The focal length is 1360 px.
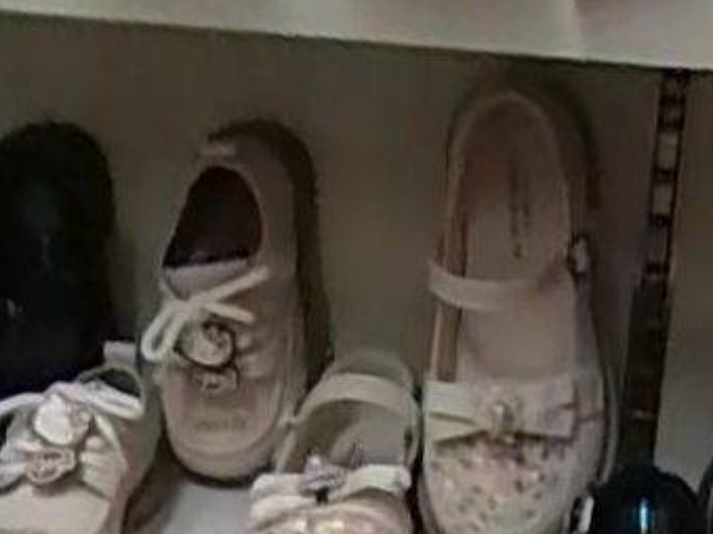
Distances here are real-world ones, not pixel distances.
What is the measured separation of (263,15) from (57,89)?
243mm

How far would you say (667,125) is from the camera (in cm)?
67.2

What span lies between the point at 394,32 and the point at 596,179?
9.32 inches

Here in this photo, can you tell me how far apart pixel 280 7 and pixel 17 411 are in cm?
24.5

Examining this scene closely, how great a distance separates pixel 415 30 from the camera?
0.485 metres

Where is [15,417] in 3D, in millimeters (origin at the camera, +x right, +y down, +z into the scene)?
(-161, 71, 641)

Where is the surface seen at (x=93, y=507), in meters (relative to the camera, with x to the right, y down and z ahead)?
(-0.118, 0.108, 0.606)

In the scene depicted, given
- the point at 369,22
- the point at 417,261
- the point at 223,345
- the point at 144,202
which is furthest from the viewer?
the point at 417,261

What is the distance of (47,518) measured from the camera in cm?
60.1

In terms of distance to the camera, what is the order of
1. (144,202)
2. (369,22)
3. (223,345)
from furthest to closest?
(144,202) > (223,345) > (369,22)

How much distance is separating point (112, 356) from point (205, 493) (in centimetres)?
8.8

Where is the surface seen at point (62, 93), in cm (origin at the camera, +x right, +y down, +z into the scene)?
(-15.7, -9.2, 72.9)

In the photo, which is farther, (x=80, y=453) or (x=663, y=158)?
(x=663, y=158)

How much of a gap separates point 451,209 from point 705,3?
0.326 metres

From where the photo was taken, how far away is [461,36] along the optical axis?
474mm

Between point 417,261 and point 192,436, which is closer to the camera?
point 192,436

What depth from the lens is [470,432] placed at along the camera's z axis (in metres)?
0.616

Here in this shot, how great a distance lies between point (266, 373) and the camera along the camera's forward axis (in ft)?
2.284

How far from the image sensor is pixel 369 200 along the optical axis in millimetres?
801

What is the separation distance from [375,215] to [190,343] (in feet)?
0.582

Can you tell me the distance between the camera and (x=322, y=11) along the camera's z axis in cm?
50.3

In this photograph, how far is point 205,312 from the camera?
0.664m

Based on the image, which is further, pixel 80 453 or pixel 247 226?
pixel 247 226
